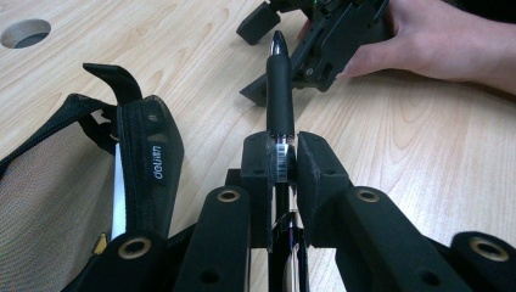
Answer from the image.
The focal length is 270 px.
the pen barrel at pixel column 280, row 107 est. width (cm): 1.0
